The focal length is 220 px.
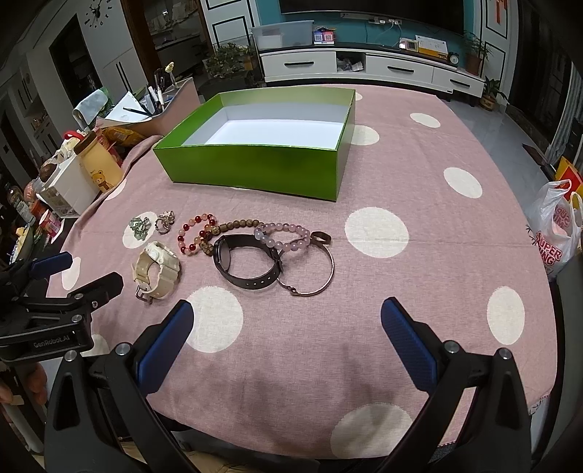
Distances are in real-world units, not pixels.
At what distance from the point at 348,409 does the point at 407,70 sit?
209.3 centimetres

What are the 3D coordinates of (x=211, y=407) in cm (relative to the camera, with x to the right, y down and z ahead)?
(-7.0, 15.6, 15.1)

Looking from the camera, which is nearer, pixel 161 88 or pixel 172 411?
pixel 172 411

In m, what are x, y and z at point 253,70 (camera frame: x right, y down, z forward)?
(-0.309, -1.489, 1.592)

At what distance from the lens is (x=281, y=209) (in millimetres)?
269

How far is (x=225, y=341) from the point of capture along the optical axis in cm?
18.8

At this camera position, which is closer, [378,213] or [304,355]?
[304,355]

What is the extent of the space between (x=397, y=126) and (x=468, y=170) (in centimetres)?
15.7

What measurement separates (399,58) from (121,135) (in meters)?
1.924

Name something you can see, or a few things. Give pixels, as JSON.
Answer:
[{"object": "thin metal bangle", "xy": [310, 271]}]

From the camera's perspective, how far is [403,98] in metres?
0.435

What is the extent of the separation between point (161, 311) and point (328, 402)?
19.4 centimetres

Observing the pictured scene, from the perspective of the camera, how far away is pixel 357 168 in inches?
11.62

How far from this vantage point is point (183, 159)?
0.282m

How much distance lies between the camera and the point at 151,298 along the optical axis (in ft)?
0.727

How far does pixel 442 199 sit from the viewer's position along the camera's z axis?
0.246 m

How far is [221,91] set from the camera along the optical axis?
59.18 inches

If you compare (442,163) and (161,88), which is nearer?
(442,163)
